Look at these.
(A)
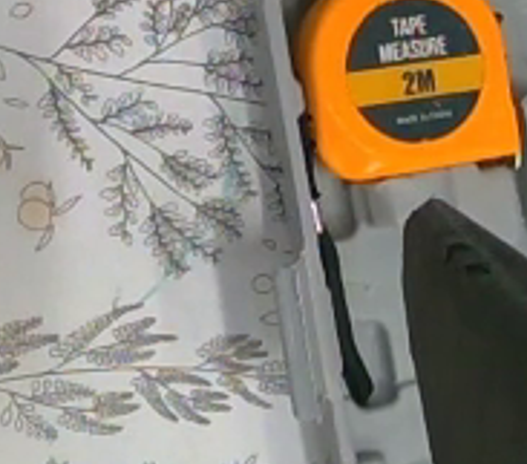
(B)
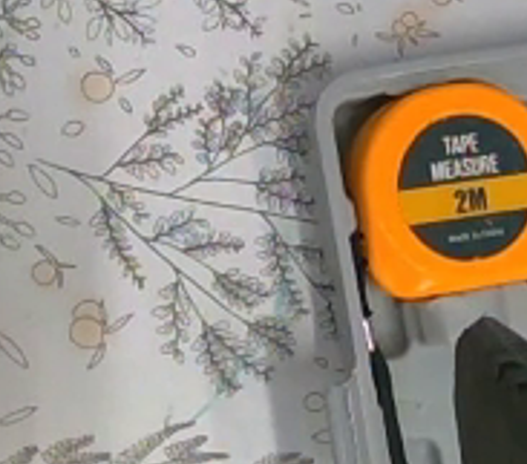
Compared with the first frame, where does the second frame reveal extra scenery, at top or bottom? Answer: top
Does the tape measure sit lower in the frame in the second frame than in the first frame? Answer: yes
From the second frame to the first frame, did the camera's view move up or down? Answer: down
